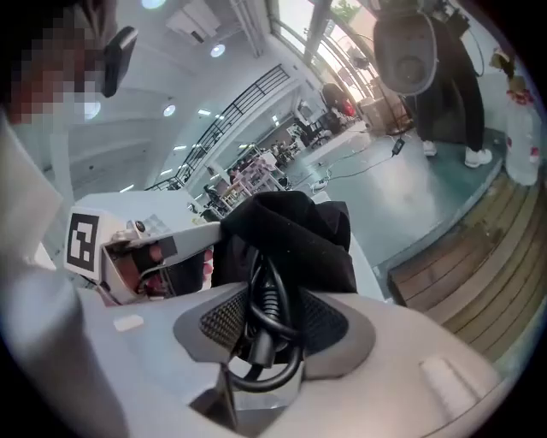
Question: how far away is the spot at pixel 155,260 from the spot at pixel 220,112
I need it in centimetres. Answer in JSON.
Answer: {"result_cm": 760.0}

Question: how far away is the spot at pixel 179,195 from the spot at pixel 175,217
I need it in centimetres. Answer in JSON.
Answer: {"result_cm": 127.2}

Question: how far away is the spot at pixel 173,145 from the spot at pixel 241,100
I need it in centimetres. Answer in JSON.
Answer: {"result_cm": 434.8}

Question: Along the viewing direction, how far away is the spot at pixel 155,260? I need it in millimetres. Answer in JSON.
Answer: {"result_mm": 97}

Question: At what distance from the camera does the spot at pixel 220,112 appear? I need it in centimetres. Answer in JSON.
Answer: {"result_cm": 501.0}

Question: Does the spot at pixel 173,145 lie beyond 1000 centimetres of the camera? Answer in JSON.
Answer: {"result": false}

